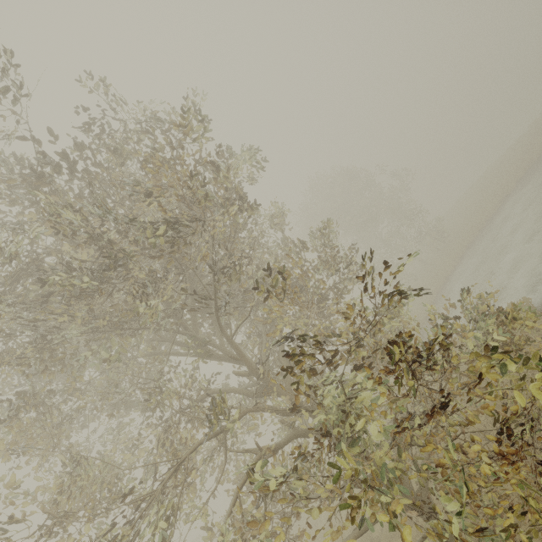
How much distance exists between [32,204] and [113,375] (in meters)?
4.21

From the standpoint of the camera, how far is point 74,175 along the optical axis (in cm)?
540

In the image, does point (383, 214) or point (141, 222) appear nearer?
point (141, 222)

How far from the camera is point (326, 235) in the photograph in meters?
10.2

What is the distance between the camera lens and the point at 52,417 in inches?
230

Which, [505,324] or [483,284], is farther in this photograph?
[483,284]

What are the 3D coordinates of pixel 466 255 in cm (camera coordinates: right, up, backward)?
(1728, 139, -2398)

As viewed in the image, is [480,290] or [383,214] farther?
[383,214]

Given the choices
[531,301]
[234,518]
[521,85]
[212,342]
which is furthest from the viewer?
[521,85]

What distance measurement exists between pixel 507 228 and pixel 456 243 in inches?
323

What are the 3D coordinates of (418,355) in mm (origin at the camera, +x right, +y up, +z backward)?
(1757, -1002, -3223)

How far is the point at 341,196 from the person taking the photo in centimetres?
3291

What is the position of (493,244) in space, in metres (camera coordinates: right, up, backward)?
(16.70, 2.00, -20.36)

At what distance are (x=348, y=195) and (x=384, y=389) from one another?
99.6ft

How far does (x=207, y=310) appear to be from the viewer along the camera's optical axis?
7.93 m

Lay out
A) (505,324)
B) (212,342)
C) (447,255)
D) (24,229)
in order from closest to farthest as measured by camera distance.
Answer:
(24,229), (505,324), (212,342), (447,255)

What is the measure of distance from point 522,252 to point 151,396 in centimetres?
2028

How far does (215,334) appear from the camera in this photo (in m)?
8.75

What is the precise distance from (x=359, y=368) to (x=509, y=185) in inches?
1182

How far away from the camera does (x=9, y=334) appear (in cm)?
484
